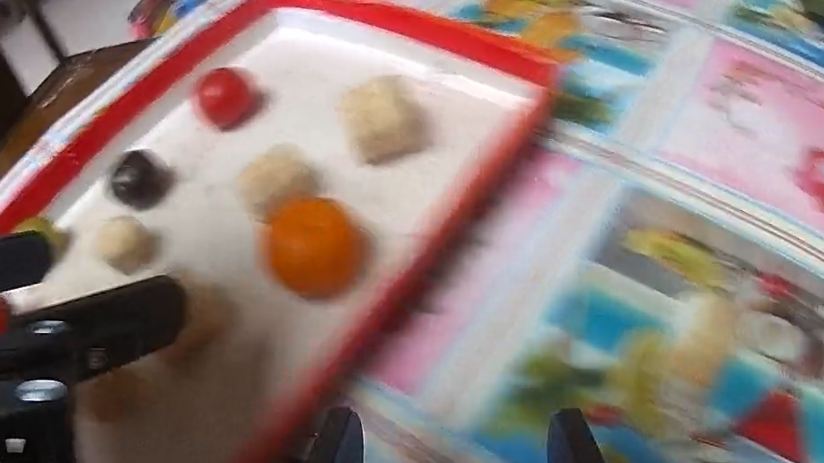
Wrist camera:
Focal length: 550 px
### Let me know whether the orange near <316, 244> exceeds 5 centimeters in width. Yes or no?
No

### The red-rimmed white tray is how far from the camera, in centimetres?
17.0 centimeters

